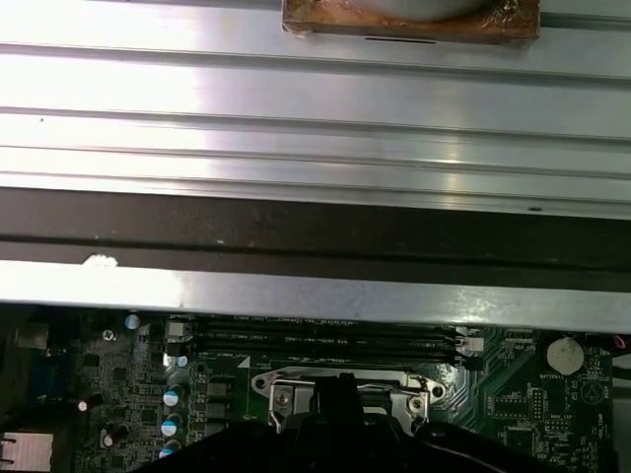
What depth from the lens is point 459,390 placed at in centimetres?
20.8

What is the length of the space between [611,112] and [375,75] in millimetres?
154

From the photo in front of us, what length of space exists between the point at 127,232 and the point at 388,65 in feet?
0.75

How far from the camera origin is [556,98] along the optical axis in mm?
248

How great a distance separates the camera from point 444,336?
0.20 meters

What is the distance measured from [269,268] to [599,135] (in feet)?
0.90

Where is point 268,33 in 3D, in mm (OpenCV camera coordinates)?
(-28, -130, 243)

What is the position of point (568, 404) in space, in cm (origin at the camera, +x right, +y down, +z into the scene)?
(13.7, 8.8, 20.8)

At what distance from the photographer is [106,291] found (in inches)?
2.44

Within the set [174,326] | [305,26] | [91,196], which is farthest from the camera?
[305,26]

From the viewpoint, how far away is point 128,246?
0.203ft

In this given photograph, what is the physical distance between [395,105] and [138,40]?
0.17m

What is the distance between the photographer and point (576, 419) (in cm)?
20.8

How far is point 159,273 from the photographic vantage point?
6.2cm

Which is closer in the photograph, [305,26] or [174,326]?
[174,326]

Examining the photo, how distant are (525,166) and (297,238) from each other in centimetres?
23.7

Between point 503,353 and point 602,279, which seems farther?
point 503,353

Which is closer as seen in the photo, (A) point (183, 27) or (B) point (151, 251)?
(B) point (151, 251)

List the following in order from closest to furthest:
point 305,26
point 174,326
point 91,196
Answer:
point 91,196 → point 174,326 → point 305,26

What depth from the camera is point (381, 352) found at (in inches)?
8.14

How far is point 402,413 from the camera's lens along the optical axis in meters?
0.20

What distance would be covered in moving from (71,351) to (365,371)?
0.512 ft

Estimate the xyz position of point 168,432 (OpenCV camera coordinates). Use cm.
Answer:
(-7.3, 9.7, 19.6)
